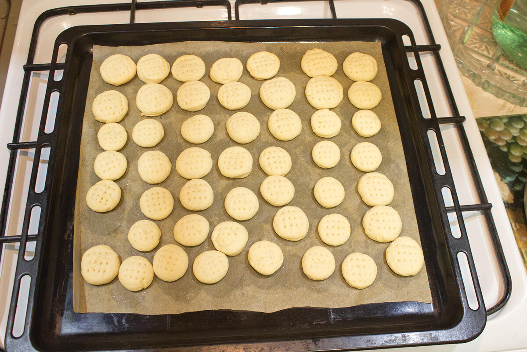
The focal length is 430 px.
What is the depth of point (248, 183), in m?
0.501
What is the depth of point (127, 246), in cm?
46.8
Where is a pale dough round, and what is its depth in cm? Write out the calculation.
Pixel: (99, 265)
Opposite edges: (86, 281), (113, 249)
Span in pixels = sqrt((113 - 86)^2 + (281 - 249)^2) = 42 px
True span: about 4.4 cm
Depth = focal length * true span / span in pixels = 430 * 4.4 / 42 = 45.0 cm
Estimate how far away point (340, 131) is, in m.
0.524
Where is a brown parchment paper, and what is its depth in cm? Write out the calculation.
Pixel: (257, 226)
Opposite edges: (78, 195), (410, 195)
Span in pixels = 410 - 78 = 332 px
True span: about 37.7 cm
Depth = focal length * true span / span in pixels = 430 * 37.7 / 332 = 48.8 cm
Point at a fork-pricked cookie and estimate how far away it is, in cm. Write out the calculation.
Pixel: (117, 69)
Opposite edges: (100, 72), (135, 66)
Span in pixels = sqrt((135 - 100)^2 + (72 - 66)^2) = 36 px
True span: about 4.4 cm
Depth = focal length * true span / span in pixels = 430 * 4.4 / 36 = 52.6 cm
